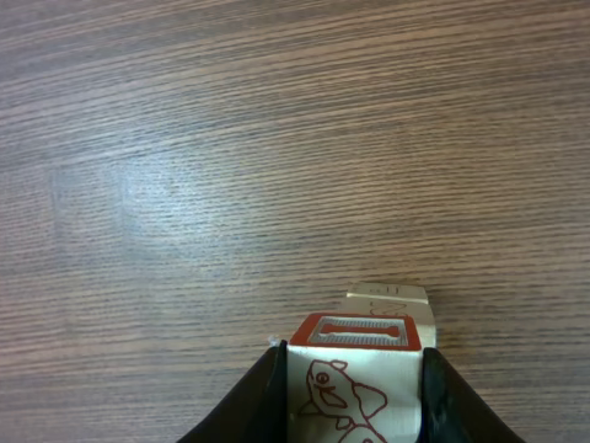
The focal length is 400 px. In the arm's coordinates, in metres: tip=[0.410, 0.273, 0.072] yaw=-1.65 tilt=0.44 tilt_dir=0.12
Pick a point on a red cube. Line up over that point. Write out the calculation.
Red cube: pixel (360, 330)
Spot straight below the gripper: (353, 367)
Error right in the picture ≈ 0.001 m
Error up in the picture ≈ 0.008 m
Picture right, in the arm's axes = (cos(yaw), sin(yaw)) = (cos(-1.65), sin(-1.65)) = (-0.079, -0.997)
Picture up, in the arm's axes = (-sin(yaw), cos(yaw)) = (0.997, -0.079)
Move = error right · picture right + error up · picture up = 0.001 · (-0.079, -0.997) + 0.008 · (0.997, -0.079) = (0.008, -0.002) m
Goal = tip + move = (0.410, 0.273) + (0.008, -0.002) = (0.418, 0.271) m
Distance to move = √(0.008² + (-0.002)²) = 0.008 m
Lined up before moving (within 0.02 m)? 0.008 < 0.02, so yes
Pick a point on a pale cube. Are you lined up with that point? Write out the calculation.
Pale cube: pixel (392, 294)
Spot straight below the gripper: (353, 367)
Error right in the picture ≈ 0.010 m
Error up in the picture ≈ 0.006 m
Picture right, in the arm's axes = (cos(yaw), sin(yaw)) = (cos(-1.65), sin(-1.65)) = (-0.079, -0.997)
Picture up, in the arm's axes = (-sin(yaw), cos(yaw)) = (0.997, -0.079)
Move = error right · picture right + error up · picture up = 0.010 · (-0.079, -0.997) + 0.006 · (0.997, -0.079) = (0.005, -0.010) m
Goal = tip + move = (0.410, 0.273) + (0.005, -0.010) = (0.415, 0.263) m
Distance to move = √(0.005² + (-0.010)²) = 0.011 m
Lined up (within 0.02 m)? 0.011 < 0.02, so yes
